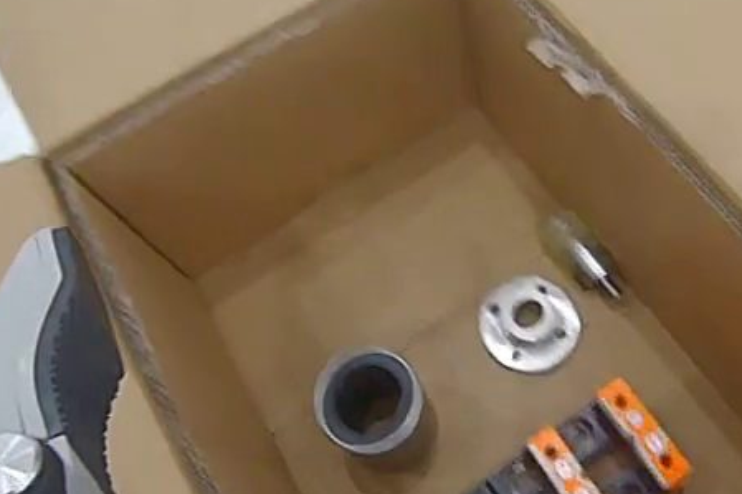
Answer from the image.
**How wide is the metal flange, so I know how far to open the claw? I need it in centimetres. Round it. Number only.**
6

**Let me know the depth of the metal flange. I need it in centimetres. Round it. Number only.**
46

